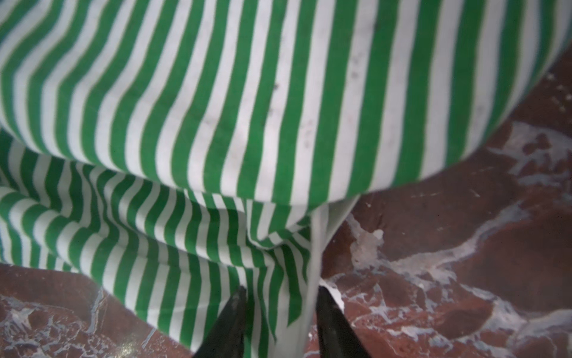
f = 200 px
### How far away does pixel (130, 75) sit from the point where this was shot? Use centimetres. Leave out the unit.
7.0

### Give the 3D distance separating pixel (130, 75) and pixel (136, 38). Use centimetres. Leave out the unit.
1.3

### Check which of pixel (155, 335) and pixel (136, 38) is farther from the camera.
pixel (155, 335)

